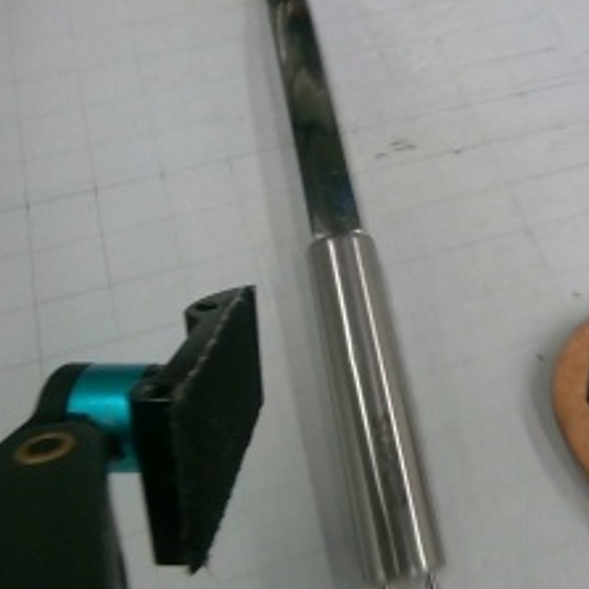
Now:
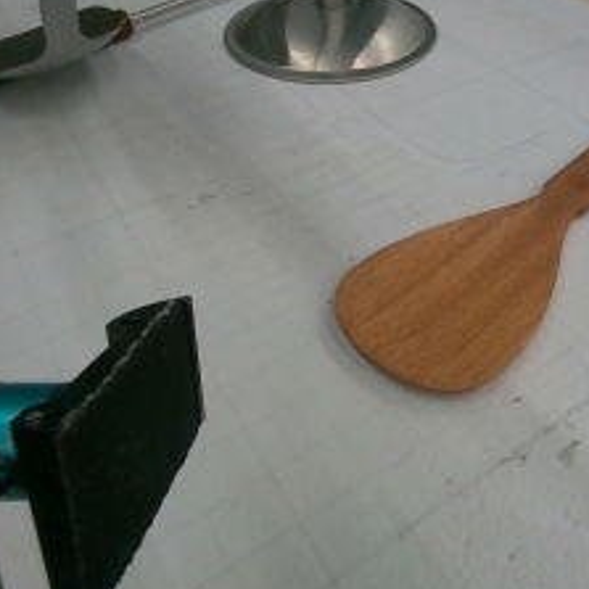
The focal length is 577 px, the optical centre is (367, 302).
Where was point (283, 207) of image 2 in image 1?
[499, 186]
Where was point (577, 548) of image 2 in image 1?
out of view
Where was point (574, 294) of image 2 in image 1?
out of view
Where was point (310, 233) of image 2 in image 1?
[528, 239]
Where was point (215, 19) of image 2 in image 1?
out of view
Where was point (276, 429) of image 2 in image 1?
[451, 527]
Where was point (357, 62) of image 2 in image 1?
out of view
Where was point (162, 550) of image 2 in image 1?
out of view
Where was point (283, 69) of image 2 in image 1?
out of view
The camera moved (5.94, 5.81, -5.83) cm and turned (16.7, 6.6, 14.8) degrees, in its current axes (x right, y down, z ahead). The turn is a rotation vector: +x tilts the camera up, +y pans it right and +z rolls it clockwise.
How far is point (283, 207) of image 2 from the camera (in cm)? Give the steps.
In image 1: (499, 186)
Lens distortion: small
Without the rotation = (499, 186) rotated by (-16.7, -6.6, -14.8) degrees = (417, 334)
Shift in x = 417 - 283 = 134 px
Pixels from centre = 417 - 367 = 50 px
Depth = (focal length * move right - pixels from centre * move ahead) / shift = (577 * 5.94 - 50 * (-5.83)) / 134 = (3427.38 - (-291.5)) / 134 = 3718.88 / 134 = 27.8 cm
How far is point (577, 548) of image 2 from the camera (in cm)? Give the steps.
In image 1: out of view, so can't triangulate
Depth by eye ~ 17.3 cm
